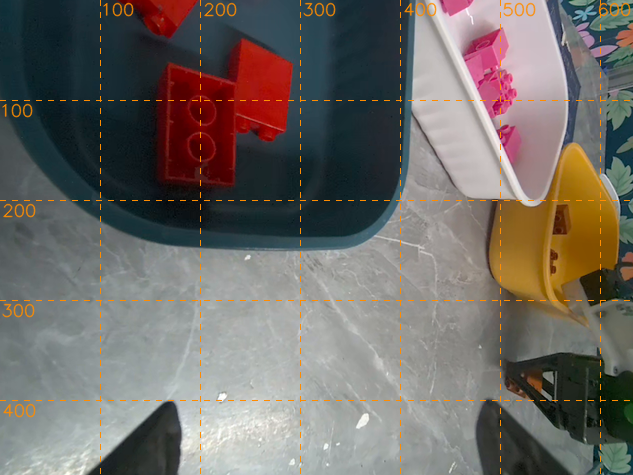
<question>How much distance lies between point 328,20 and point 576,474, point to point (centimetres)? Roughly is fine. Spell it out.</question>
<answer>twenty-four centimetres</answer>
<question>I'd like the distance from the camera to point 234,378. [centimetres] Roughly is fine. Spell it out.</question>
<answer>twenty centimetres</answer>
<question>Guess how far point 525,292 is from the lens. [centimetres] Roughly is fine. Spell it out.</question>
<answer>thirty-five centimetres</answer>
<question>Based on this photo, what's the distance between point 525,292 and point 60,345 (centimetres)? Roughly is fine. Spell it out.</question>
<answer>thirty-nine centimetres</answer>
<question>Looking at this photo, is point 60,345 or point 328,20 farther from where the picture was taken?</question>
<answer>point 328,20</answer>
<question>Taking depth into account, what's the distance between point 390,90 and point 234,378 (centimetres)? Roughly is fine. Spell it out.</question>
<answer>eighteen centimetres</answer>
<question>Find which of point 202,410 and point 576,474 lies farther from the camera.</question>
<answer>point 202,410</answer>
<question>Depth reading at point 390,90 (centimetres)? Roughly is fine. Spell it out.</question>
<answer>nineteen centimetres</answer>
